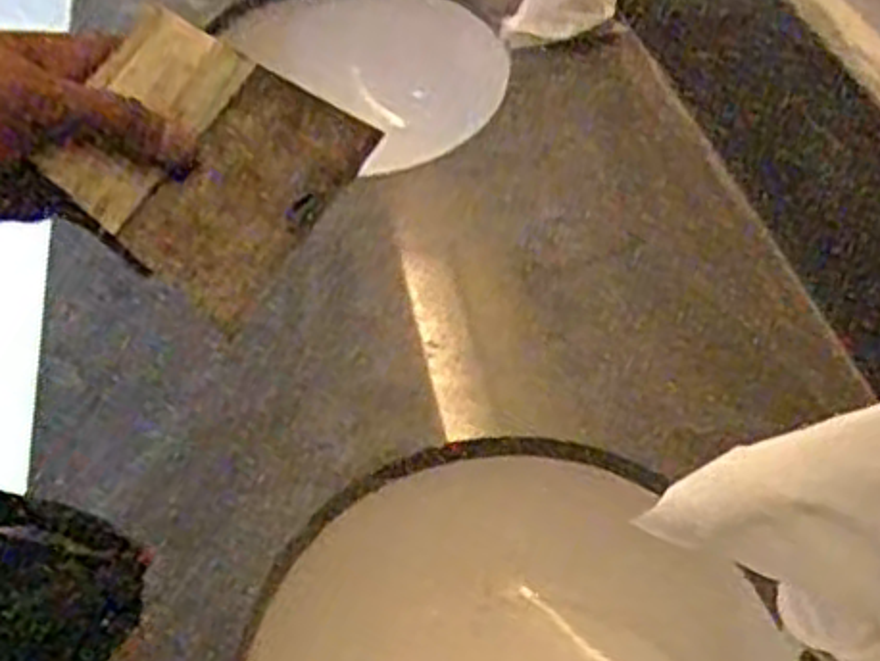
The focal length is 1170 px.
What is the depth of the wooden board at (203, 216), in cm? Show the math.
Opposite edges: (95, 75), (315, 225)
Actual size ≈ 10.4 cm
Apparent size = sqrt((315 - 95)^2 + (225 - 75)^2) = 266 px
Distance from the camera = focal length * actual size / apparent size = 1170 * 10.4 / 266 = 45.7 cm
